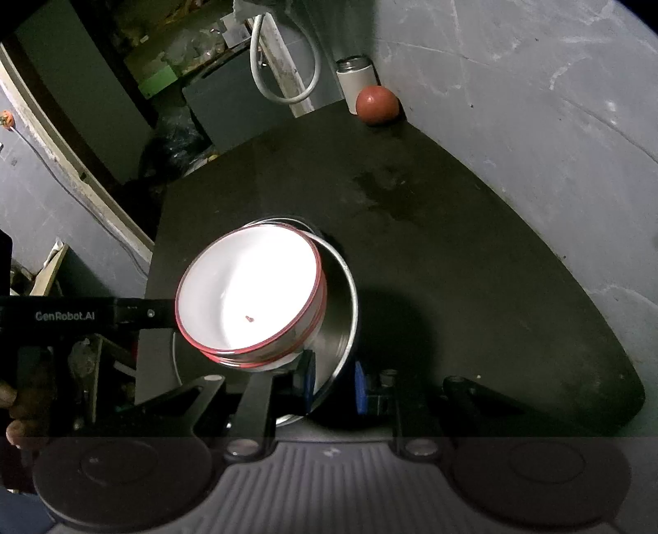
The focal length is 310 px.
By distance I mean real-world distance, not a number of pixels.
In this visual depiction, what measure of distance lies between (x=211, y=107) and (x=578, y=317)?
1.274m

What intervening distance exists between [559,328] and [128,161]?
2.173 meters

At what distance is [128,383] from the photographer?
3.318 ft

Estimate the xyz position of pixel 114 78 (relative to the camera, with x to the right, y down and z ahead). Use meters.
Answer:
(-1.436, -1.333, 1.233)

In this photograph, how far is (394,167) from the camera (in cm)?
37.9

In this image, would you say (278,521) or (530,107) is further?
(530,107)

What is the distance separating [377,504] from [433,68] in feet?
1.309

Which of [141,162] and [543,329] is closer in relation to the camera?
[543,329]

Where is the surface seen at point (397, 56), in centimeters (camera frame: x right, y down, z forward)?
(8.9, -33.1, 34.6)

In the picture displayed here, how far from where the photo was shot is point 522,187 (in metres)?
0.252

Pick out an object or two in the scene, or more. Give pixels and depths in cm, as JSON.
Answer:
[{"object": "red ball", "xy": [377, 104], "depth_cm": 42.0}, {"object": "can", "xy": [354, 80], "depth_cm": 44.9}, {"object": "dark table", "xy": [452, 246], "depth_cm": 28.2}]

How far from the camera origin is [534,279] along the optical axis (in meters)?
0.232

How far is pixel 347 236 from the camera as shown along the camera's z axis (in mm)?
332

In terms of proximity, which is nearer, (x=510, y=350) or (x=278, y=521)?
(x=278, y=521)

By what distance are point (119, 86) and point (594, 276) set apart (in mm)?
2353

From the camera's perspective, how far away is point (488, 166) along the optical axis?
0.297 metres

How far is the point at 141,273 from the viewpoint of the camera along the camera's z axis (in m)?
1.027

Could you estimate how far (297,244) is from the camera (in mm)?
161
